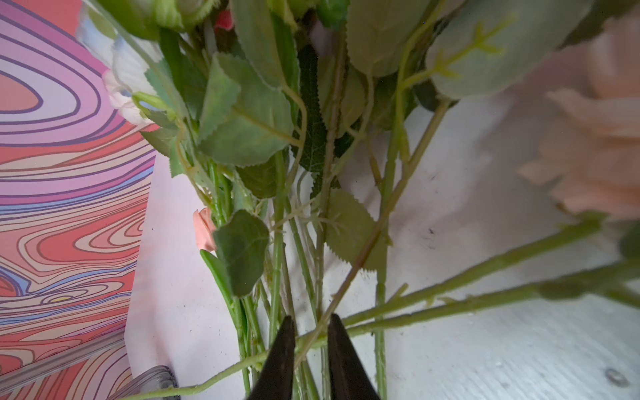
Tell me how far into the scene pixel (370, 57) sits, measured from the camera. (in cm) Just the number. 9.1
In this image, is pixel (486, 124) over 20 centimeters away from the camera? no
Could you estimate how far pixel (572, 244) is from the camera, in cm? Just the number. 8.4
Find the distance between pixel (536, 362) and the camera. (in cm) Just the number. 9.2
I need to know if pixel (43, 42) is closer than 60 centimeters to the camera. yes
